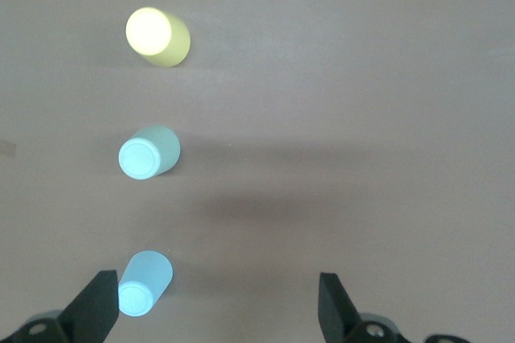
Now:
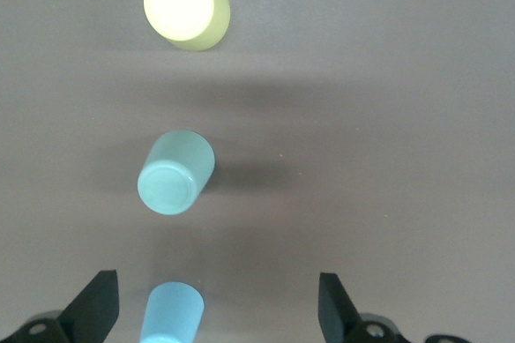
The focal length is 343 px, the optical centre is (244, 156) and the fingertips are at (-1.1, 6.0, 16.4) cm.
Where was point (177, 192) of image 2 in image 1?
[147, 161]
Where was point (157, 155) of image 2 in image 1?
[133, 136]
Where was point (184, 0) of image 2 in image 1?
[151, 29]
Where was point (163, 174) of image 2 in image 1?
[136, 147]
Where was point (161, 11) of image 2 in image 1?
[136, 35]
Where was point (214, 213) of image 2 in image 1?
[182, 191]
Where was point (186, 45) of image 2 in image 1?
[156, 60]
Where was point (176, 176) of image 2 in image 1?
[146, 149]
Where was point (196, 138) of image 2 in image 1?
[165, 130]
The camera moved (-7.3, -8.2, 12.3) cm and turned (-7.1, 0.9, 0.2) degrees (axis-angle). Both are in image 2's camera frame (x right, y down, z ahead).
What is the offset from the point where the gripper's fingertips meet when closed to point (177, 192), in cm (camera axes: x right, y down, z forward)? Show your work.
In image 1: (147, 161)
Lens distortion: small
With the camera's turn undone = (147, 161) rotated by (7.1, -0.9, -0.2) degrees = (141, 119)
Disparity in y = 119 − 192 = -73 px
Pixels from centre = 119 − 156 = -37 px
Depth = (focal length × move down − pixels from centre × move ahead) ÷ disparity = (343 × (-8.2) − (-37) × 12.3) ÷ (-73) = (-2812.6 − (-455.1)) ÷ (-73) = -2357.5 ÷ (-73) = 32.3 cm
Right of the camera = (x − centre x) × depth ÷ focal length = (177 − 244) × 32.3 ÷ 343 = -6.3 cm
Down from the camera = (y − centre y) × depth ÷ focal length = (192 − 156) × 32.3 ÷ 343 = 3.4 cm
From the fingertips = (right, down, depth) − fingertips = (-6.3, 3.4, 32.3) − (-1.1, 6.0, 16.4) = (-5.2, -2.6, 15.9) cm
Would the fingertips close on that exact spot? no
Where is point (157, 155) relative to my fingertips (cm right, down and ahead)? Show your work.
In image 1: (133, 136)
Lens distortion: small
With the camera's turn undone = (133, 136) rotated by (7.1, -0.9, -0.2) degrees = (125, 93)
Disparity in y = 93 − 155 = -62 px
Pixels from centre = 93 − 156 = -63 px
Depth = (focal length × move down − pixels from centre × move ahead) ÷ disparity = (343 × (-8.2) − (-63) × 12.3) ÷ (-62) = (-2812.6 − (-774.9)) ÷ (-62) = -2037.7 ÷ (-62) = 32.9 cm
Right of the camera = (x − centre x) × depth ÷ focal length = (157 − 244) × 32.9 ÷ 343 = -8.3 cm
Down from the camera = (y − centre y) × depth ÷ focal length = (155 − 156) × 32.9 ÷ 343 = -0.1 cm
From the fingertips = (right, down, depth) − fingertips = (-8.3, -0.1, 32.9) − (-1.1, 6.0, 16.4) = (-7.2, -6.1, 16.5) cm
Would the fingertips close on that exact spot? no
